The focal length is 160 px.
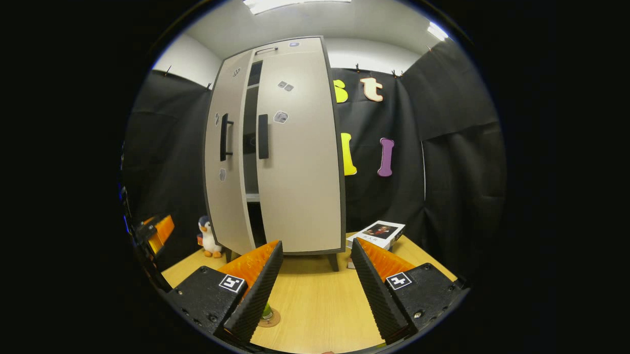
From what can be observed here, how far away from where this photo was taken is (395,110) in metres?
0.860

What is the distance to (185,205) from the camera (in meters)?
0.609

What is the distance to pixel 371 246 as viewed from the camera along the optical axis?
4.62 inches

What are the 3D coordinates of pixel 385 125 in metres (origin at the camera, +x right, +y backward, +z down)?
(0.454, -0.866, -0.385)

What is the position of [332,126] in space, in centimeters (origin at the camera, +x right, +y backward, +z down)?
(4.3, -36.8, -14.6)

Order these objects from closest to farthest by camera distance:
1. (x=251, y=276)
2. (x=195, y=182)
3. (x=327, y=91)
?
(x=251, y=276) < (x=327, y=91) < (x=195, y=182)

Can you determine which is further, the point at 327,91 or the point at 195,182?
the point at 195,182

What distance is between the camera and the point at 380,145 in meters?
0.873

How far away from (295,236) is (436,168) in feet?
3.145

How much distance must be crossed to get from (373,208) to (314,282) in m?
0.668

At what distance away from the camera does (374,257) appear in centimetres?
10.1

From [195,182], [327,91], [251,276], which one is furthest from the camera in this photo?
[195,182]

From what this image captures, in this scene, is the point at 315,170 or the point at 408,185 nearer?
the point at 315,170

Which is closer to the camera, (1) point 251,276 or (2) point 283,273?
(1) point 251,276

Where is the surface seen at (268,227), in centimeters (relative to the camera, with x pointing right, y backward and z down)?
(-12.4, -37.6, 14.9)

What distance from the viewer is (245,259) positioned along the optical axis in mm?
96

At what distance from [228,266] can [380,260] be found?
0.117m

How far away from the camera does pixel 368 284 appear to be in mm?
79

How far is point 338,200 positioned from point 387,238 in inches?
10.60

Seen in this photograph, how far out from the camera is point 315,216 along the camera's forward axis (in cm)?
37.6

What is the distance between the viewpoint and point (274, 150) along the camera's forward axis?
367 millimetres

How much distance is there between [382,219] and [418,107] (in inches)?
37.87

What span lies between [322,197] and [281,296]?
0.349m
